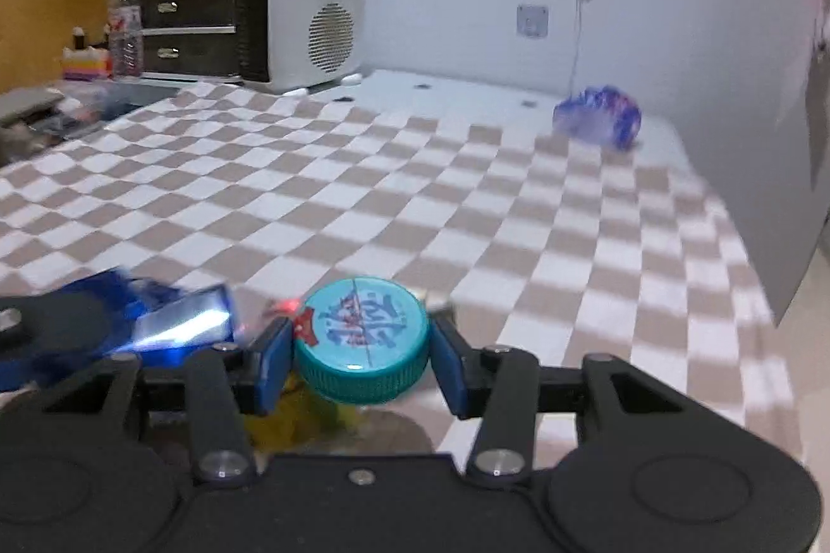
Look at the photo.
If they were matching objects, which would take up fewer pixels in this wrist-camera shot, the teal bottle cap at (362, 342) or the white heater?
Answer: the white heater
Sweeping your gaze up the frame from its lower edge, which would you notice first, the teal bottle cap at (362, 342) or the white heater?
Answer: the teal bottle cap
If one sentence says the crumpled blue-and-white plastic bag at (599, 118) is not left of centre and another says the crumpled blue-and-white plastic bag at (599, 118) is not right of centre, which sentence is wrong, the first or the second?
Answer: the second
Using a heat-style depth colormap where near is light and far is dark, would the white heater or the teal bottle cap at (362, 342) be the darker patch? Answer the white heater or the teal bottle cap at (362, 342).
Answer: the white heater
